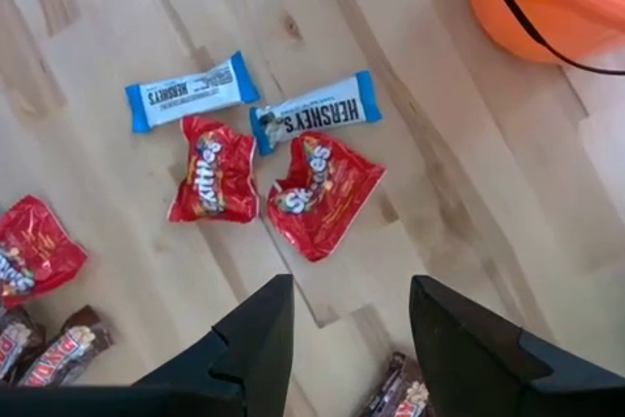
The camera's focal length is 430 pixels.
Operator: Would you say the red packet at (317, 198) is wider than 80 millimetres?
1: Yes
2: No
Robot: 2: No
Operator: If you measured straight from the dark brown candy bar at (15, 340) to the red packet at (317, 198) with a ruler, what would you get?
1: 1121 millimetres
2: 522 millimetres
3: 243 millimetres
4: 113 millimetres
Robot: 3: 243 millimetres
